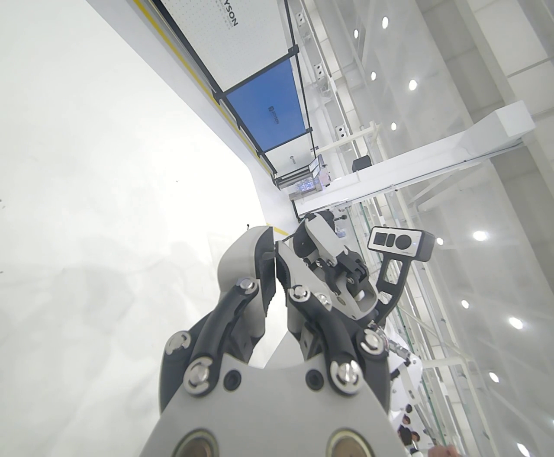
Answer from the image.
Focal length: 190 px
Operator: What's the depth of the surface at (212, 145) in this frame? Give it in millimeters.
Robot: 482 millimeters
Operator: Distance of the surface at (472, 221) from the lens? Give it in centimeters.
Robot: 301.4 centimeters
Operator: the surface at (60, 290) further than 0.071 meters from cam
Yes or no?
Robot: yes
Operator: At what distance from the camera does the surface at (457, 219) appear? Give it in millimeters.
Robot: 3256 millimeters
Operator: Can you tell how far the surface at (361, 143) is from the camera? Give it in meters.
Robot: 4.271 meters
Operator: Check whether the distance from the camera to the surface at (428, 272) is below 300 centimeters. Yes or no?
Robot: no
